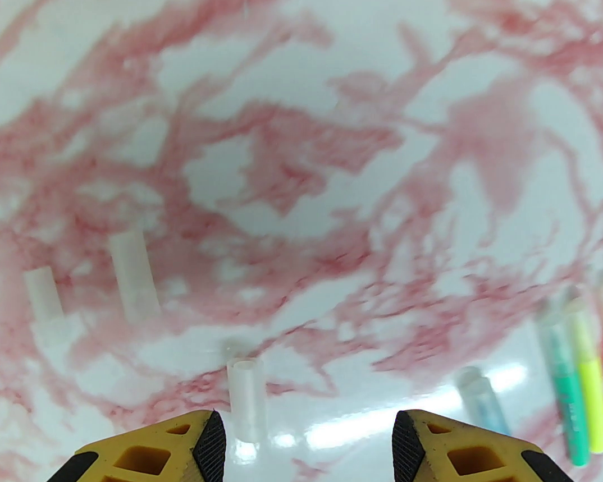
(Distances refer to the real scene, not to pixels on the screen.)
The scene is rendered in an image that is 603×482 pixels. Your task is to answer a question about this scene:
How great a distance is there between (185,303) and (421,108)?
0.428 ft

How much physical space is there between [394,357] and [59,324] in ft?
0.513

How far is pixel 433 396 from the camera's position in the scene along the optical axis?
0.161 m

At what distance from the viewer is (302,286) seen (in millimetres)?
154

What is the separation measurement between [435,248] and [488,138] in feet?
0.190

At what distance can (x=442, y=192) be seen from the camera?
0.155 meters

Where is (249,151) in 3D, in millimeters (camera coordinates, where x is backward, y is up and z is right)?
(-149, 36, -21)

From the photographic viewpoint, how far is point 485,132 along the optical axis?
154 millimetres

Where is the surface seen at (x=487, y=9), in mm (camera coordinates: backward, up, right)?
(-151, 121, 96)

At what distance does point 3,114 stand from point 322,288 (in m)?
0.187

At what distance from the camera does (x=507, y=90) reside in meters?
0.154

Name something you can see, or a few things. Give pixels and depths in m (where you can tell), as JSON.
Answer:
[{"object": "clear pen cap", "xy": [246, 400]}, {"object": "table", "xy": [316, 120], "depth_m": 0.150}]

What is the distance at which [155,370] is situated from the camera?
0.501 ft

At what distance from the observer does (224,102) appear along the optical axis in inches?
5.81

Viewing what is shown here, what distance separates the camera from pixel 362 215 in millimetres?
154
